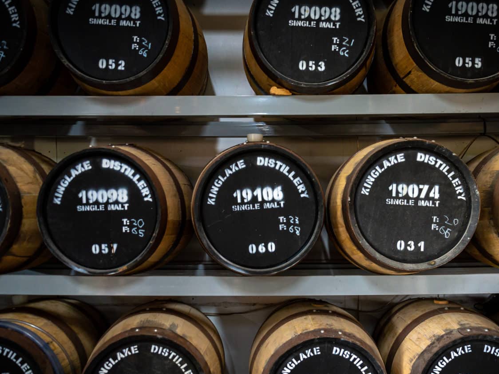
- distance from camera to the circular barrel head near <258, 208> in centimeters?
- 155 centimetres
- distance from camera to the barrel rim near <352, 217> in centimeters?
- 152 centimetres
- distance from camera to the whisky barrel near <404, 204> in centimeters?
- 154 centimetres
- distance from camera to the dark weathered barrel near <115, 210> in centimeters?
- 156 centimetres
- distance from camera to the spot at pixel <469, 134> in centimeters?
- 214 centimetres
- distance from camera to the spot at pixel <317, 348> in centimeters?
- 156 centimetres
